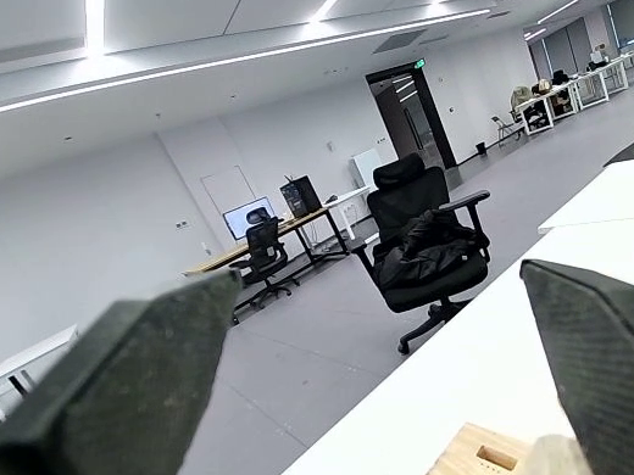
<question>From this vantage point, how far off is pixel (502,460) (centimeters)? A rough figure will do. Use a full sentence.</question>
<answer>From where the picture was taken, pixel (502,460) is about 26 centimeters away.</answer>
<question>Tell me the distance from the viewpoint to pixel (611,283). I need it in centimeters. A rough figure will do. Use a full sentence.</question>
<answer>The depth of pixel (611,283) is 6 centimeters.</answer>
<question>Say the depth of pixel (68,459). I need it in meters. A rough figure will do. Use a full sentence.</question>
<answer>The depth of pixel (68,459) is 0.05 meters.</answer>
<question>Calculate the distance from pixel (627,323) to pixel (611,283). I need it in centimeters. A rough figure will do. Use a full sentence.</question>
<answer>Measured in 3D, the distance from pixel (627,323) to pixel (611,283) is 1 centimeter.</answer>
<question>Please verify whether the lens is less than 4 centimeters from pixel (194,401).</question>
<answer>no</answer>
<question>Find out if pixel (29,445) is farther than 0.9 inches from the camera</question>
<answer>yes</answer>
